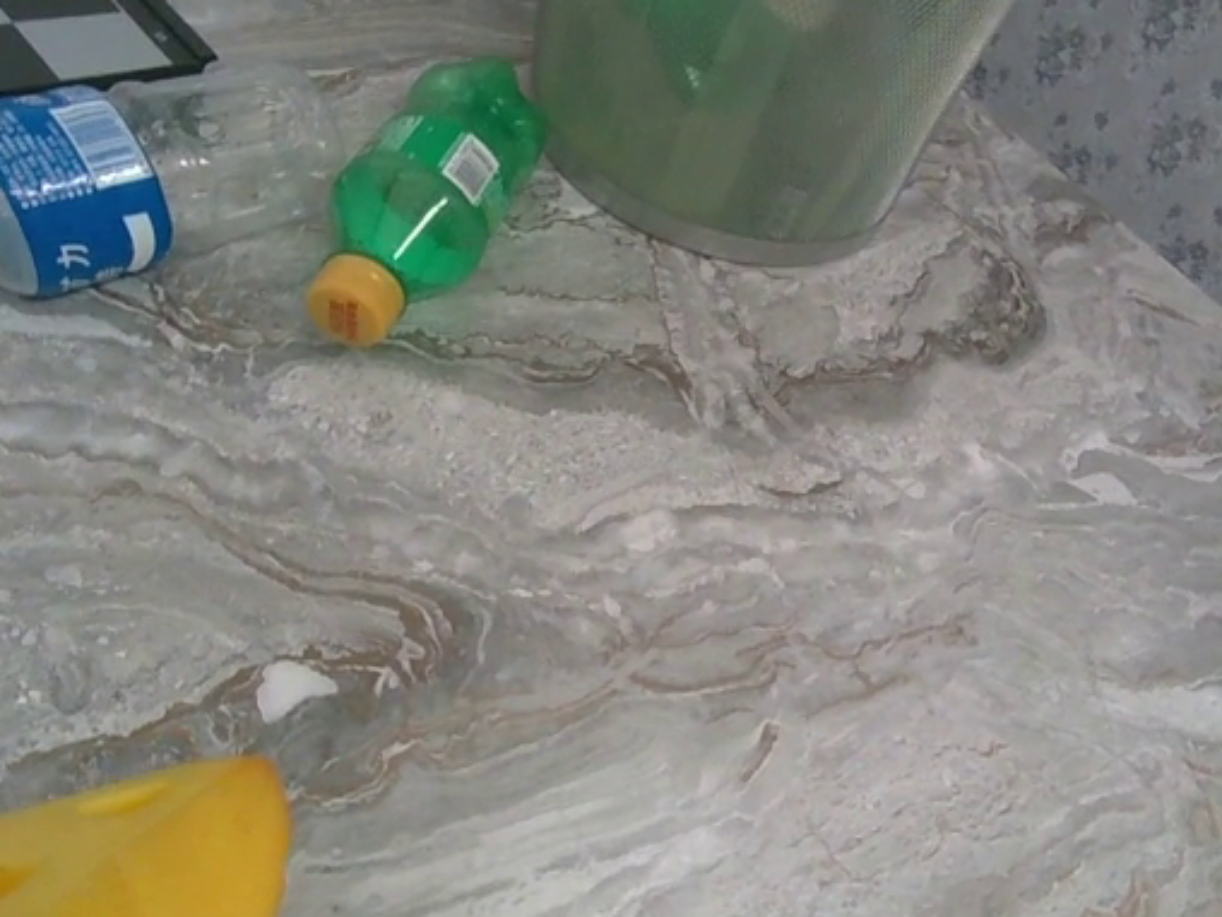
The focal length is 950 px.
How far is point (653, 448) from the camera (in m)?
0.384
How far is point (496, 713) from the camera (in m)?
0.295
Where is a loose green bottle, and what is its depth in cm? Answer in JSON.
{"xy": [431, 188], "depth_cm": 35.6}
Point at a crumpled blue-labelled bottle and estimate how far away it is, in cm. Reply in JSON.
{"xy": [73, 213], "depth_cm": 30.7}
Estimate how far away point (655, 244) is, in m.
0.468
